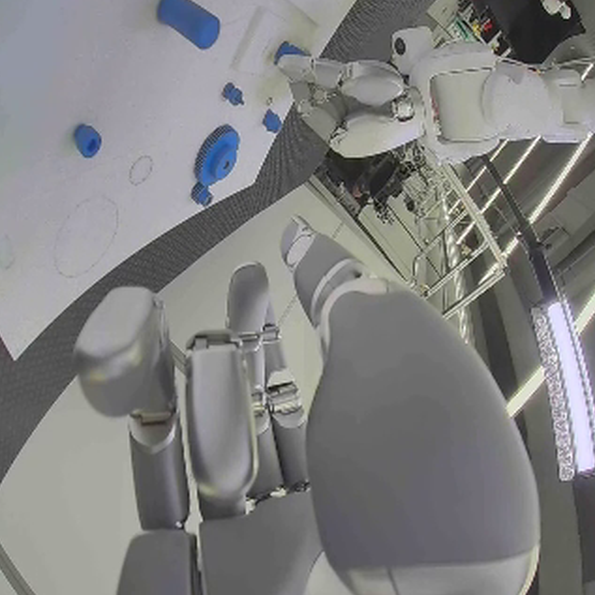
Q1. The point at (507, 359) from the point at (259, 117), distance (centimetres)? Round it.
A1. About 269 cm

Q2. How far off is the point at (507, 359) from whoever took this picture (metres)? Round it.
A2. About 1.89 m

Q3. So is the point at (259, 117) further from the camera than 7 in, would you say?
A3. Yes

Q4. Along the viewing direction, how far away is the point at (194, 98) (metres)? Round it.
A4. About 0.19 m

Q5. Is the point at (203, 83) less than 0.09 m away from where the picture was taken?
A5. No

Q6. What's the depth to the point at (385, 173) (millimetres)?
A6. About 1782 mm

